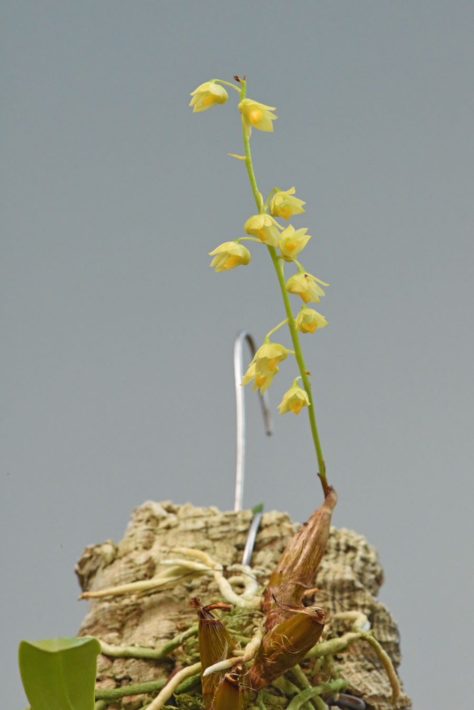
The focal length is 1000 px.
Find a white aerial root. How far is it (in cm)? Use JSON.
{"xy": [191, 570], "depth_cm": 25.9}
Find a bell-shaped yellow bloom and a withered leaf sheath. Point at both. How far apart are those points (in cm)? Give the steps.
Bell-shaped yellow bloom: pixel (264, 366), depth ≈ 22.4 cm
Withered leaf sheath: pixel (298, 562), depth ≈ 22.9 cm
Offset in the image plane ≈ 4.6 cm
Depth offset = 22.9 - 22.4 = 0.5 cm
Total distance = √(offset in the image plane² + depth offset²) = √(4.6² + 0.5²) = 4.6 cm
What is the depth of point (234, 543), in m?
0.28
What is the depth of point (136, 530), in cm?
29.4
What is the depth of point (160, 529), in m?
0.29
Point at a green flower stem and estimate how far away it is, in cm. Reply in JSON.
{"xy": [288, 306], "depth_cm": 22.1}
